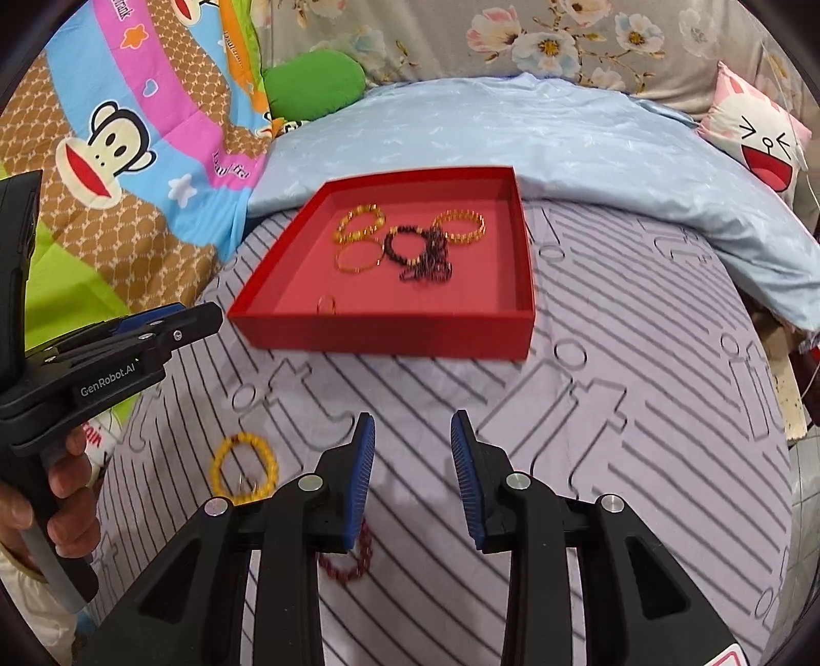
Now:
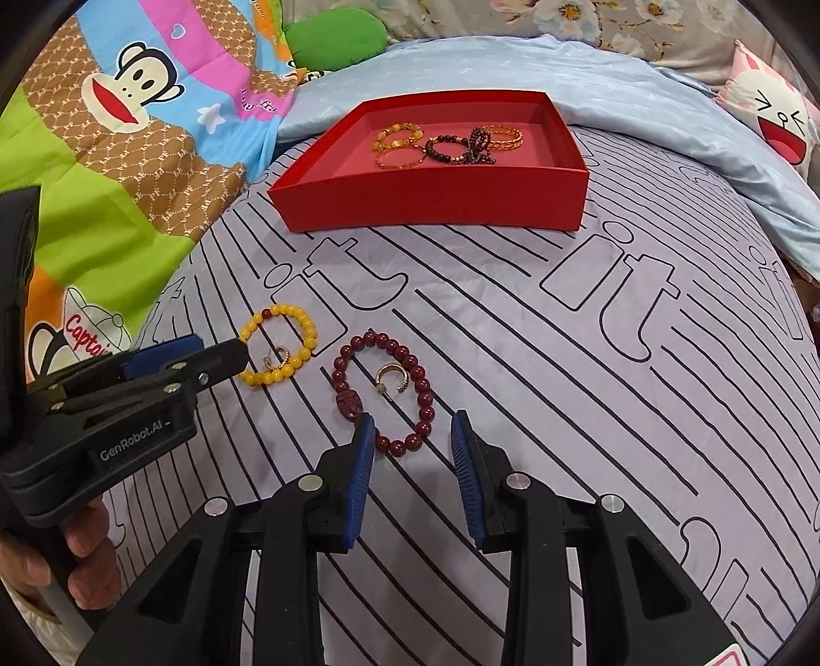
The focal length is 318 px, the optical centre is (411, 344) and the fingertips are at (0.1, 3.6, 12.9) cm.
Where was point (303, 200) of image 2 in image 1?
[259, 328]
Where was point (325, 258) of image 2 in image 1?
[284, 385]
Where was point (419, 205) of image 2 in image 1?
[366, 342]
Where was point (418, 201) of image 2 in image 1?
[364, 339]
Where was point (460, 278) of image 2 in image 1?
[402, 423]
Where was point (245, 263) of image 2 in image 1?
[217, 379]
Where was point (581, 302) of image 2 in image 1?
[515, 449]
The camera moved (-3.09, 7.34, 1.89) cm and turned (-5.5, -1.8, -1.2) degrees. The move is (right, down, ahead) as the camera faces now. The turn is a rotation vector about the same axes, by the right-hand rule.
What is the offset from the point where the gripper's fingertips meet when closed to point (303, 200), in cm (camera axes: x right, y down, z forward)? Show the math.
In image 1: (259, 328)
Lens distortion: too large to triangulate
Estimated depth: about 22.0 cm
Right of the camera: about -8.5 cm
Down from the camera: about -11.3 cm
From the fingertips = (right, down, depth) - fingertips = (-8.5, -11.3, 22.0) - (0.1, 3.6, 12.9) = (-8.6, -14.9, 9.1) cm
If I closed now, would that point be between the fingertips? no
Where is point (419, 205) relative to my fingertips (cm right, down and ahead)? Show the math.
In image 1: (366, 342)
Lens distortion: too large to triangulate
Estimated depth: about 20.8 cm
Right of the camera: about 0.5 cm
Down from the camera: about -9.8 cm
From the fingertips = (right, down, depth) - fingertips = (0.5, -9.8, 20.8) - (0.1, 3.6, 12.9) = (0.4, -13.4, 7.9) cm
If I closed now, would that point be between the fingertips? no
